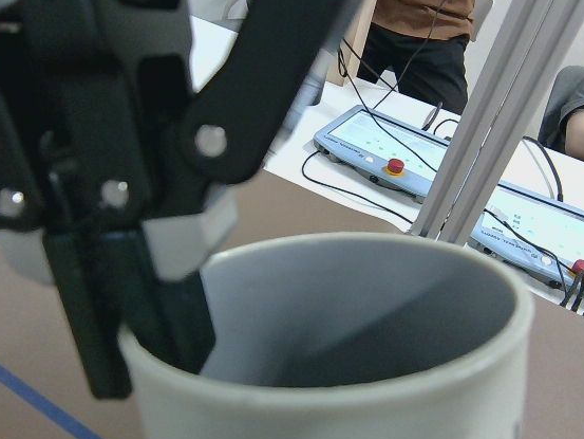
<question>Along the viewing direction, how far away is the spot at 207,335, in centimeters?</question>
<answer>Roughly 11.0 cm from the viewpoint.</answer>
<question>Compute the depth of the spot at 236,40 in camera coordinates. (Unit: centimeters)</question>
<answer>Close to 7.3 cm.</answer>
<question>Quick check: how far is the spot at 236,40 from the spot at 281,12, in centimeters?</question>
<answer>~0.8 cm</answer>
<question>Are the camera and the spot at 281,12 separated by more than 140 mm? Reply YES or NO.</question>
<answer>NO</answer>
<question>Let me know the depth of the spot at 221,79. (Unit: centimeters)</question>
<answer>The spot at 221,79 sits about 7.5 cm away.</answer>
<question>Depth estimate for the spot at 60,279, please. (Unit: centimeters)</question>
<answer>Close to 8.9 cm.</answer>
